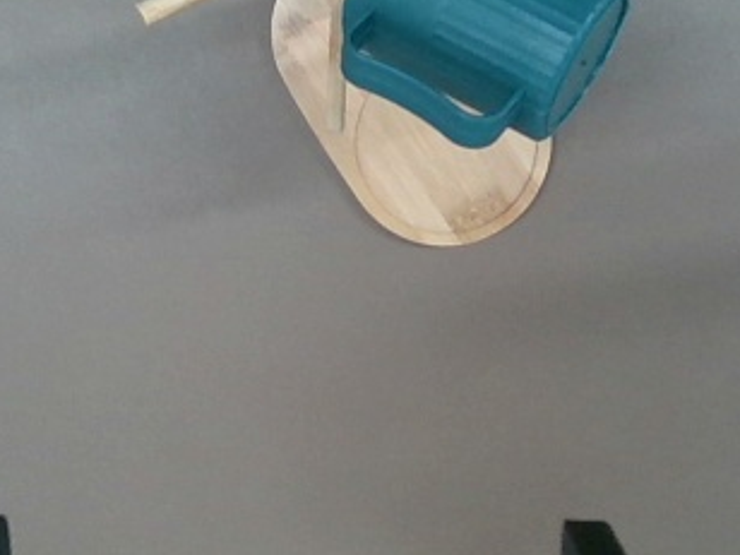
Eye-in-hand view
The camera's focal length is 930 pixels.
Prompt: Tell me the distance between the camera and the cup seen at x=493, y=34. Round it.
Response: 36 cm

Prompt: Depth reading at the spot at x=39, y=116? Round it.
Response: 61 cm

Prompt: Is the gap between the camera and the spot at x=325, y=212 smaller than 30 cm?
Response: nope

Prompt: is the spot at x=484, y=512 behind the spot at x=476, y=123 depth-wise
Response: yep

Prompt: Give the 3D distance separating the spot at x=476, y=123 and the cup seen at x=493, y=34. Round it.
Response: 4 cm

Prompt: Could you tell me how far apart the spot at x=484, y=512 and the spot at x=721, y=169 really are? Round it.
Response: 29 cm

